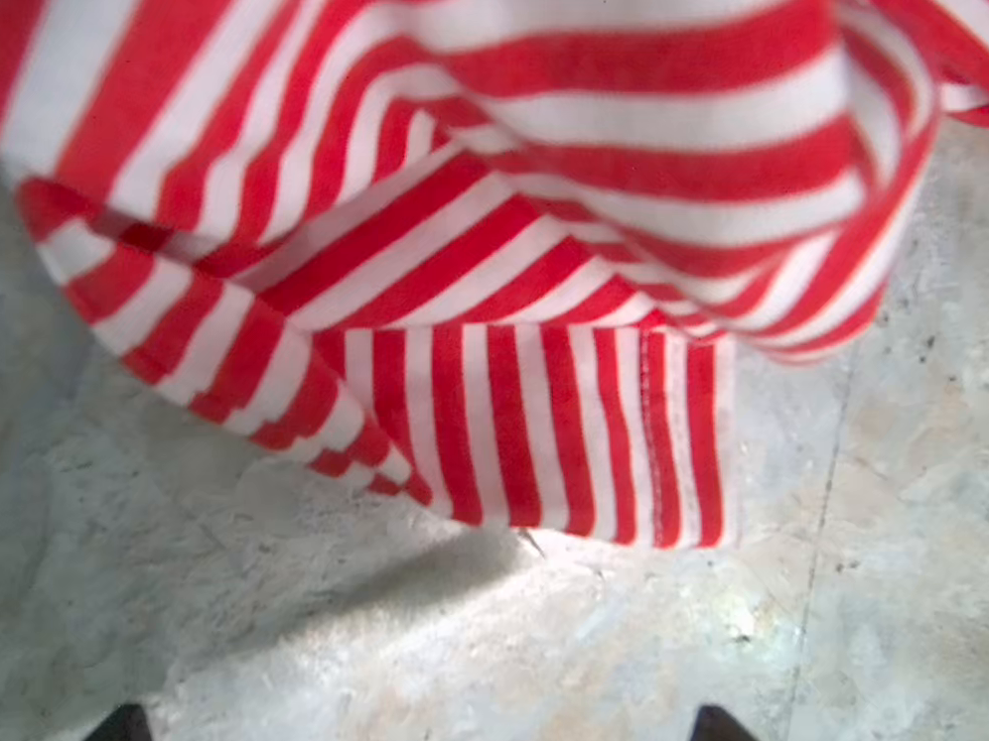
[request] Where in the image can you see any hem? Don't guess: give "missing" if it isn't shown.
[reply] column 564, row 432
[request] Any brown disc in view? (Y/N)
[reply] N.
